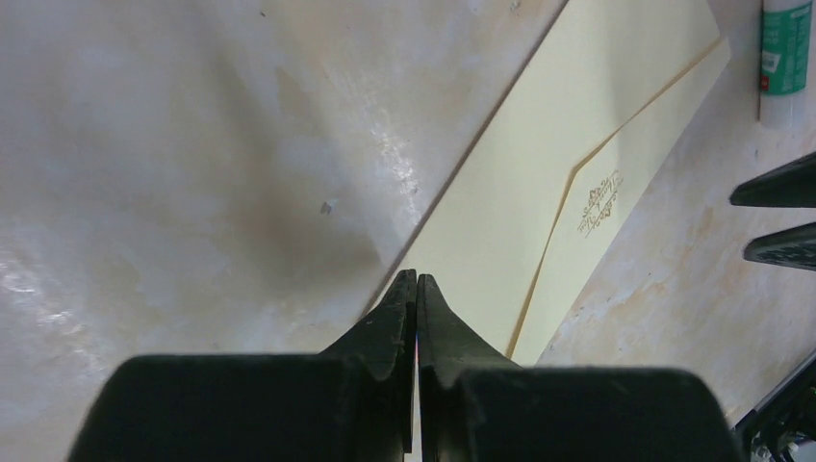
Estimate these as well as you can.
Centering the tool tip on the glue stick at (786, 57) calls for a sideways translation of 20.5cm to the right.
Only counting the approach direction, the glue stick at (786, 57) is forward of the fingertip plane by 13.9cm.
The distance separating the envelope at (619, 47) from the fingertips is 14.4cm.
